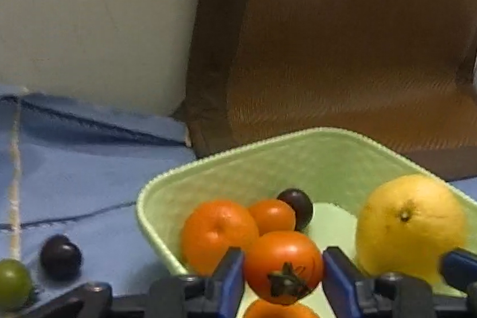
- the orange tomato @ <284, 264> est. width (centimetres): 2.6
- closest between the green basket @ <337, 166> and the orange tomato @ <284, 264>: orange tomato
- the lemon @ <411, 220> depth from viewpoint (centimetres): 20.7
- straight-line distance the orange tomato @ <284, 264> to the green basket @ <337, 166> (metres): 0.167
